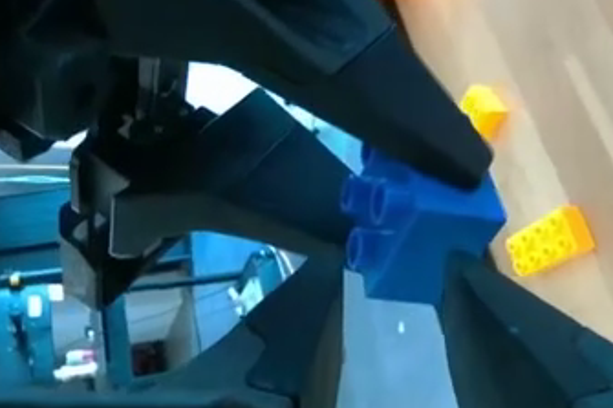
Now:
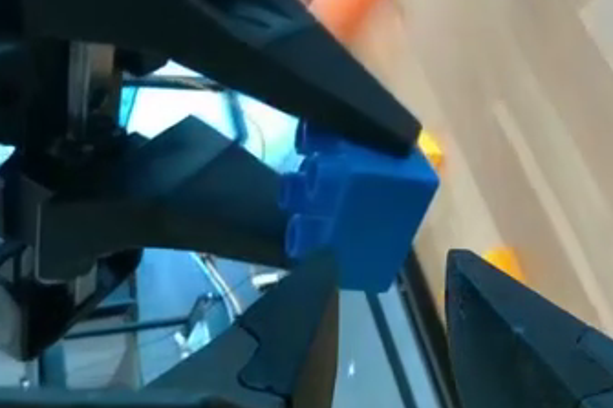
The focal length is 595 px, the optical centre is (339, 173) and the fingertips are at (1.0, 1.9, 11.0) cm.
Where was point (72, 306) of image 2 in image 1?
[138, 268]
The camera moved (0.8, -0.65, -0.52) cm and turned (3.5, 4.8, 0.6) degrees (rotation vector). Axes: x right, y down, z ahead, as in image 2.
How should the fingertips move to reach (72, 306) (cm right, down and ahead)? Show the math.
In image 1: (138, 268)
Lens distortion: small
Corrected for the turn = (138, 268) rotated by (-3.5, -4.8, -0.6) degrees = (79, 312)
Shift in x = 79 - 72 = 7 px, too small to triangulate
Depth ~ 18.2 cm
Right of the camera = (x - centre x) * depth / focal length = (72 - 339) * 18.2 / 595 = -8.2 cm
Down from the camera = (y - centre y) * depth / focal length = (306 - 173) * 18.2 / 595 = 4.1 cm
Offset = (right, down, depth) - fingertips = (-8.2, 4.1, 18.2) - (1.0, 1.9, 11.0) = (-9.2, 2.2, 7.2) cm
Is that point where the fingertips would close? no
